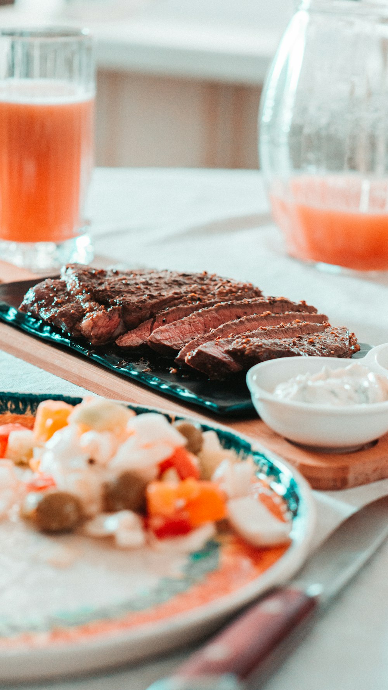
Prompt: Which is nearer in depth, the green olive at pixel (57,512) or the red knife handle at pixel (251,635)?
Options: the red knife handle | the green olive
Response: the red knife handle

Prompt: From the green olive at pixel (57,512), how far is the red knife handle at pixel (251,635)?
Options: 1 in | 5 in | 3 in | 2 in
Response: 5 in

